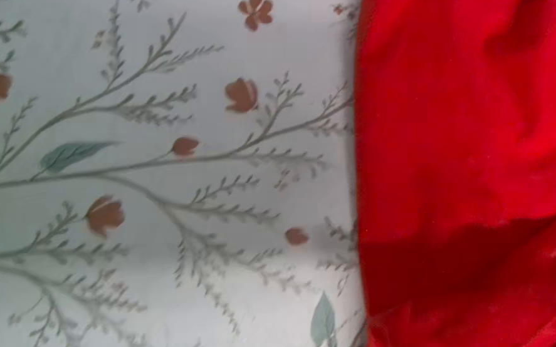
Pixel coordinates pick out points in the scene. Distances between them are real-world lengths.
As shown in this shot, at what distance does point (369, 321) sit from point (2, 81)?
185mm

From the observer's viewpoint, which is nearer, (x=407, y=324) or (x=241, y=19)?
(x=407, y=324)

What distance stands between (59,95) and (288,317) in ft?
0.443

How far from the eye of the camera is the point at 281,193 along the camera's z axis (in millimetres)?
192

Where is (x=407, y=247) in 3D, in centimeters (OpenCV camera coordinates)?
(5.5, 2.9, 16.9)

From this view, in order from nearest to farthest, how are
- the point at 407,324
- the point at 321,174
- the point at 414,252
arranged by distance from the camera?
the point at 407,324 → the point at 414,252 → the point at 321,174

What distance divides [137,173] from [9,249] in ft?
0.185

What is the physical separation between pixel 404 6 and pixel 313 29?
0.147 ft

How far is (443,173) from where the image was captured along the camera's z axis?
0.571 feet

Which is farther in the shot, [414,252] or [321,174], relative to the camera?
[321,174]

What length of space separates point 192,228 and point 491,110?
14.2cm

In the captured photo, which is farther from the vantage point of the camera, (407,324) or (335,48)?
(335,48)

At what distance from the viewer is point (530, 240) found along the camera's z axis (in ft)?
0.525

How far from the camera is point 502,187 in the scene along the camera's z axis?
170 millimetres

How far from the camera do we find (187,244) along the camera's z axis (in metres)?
0.192

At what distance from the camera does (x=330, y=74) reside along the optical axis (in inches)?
7.90

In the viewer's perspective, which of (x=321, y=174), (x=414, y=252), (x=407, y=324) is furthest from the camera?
(x=321, y=174)

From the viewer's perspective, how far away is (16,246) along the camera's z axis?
20.0 cm

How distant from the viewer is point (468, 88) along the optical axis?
0.597ft

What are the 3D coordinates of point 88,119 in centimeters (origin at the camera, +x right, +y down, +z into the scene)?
(-7.9, -2.2, 20.6)

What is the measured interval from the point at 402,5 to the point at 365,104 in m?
0.050

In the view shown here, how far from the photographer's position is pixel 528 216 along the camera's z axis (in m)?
0.166

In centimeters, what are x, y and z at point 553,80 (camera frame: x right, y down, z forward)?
(12.7, -4.0, 17.2)
